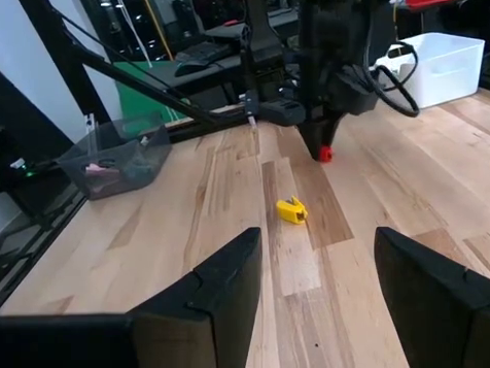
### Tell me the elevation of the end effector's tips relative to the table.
155 millimetres

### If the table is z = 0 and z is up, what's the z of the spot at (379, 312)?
0 millimetres

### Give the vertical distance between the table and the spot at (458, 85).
23 millimetres

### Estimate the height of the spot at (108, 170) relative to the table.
44 millimetres

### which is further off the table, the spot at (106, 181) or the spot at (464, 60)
the spot at (464, 60)

